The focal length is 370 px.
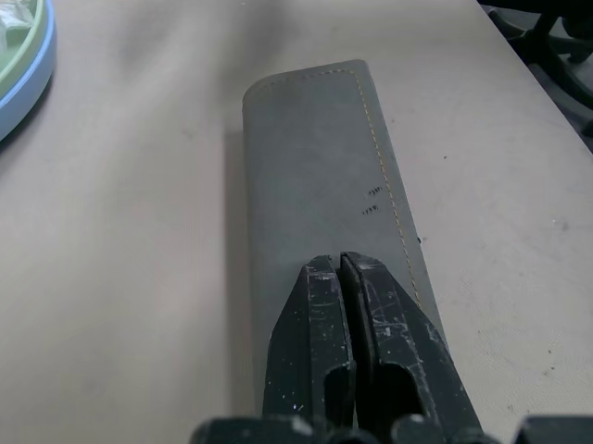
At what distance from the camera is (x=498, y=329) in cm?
12.0

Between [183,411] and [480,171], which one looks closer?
[183,411]

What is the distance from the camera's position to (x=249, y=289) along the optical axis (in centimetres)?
13.1

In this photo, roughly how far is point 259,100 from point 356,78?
0.125 ft

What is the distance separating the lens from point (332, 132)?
130mm

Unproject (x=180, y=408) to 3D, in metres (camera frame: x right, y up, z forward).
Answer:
(-0.038, -0.060, 0.118)

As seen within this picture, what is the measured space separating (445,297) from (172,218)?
109 mm

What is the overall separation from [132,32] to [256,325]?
0.19 metres

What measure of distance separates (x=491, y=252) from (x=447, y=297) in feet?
0.08

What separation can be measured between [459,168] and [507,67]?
0.07 meters

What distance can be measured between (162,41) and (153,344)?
0.543 ft

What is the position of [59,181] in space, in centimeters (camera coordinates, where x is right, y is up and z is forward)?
(-10.8, 2.0, 16.4)

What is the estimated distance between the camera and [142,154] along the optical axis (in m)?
0.17

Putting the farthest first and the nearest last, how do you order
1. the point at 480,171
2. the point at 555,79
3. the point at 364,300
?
the point at 555,79, the point at 480,171, the point at 364,300

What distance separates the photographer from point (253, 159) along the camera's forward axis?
0.14 metres

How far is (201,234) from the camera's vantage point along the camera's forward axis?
5.73 inches

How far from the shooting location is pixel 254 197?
0.13 meters

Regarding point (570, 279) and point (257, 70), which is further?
point (257, 70)

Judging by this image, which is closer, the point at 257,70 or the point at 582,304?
the point at 582,304

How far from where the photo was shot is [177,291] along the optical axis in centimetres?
13.6

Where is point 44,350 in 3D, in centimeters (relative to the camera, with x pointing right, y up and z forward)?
(-9.1, -4.5, 13.0)

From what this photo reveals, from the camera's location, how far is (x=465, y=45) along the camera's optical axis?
185mm

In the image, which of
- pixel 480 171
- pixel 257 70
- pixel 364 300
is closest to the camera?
pixel 364 300
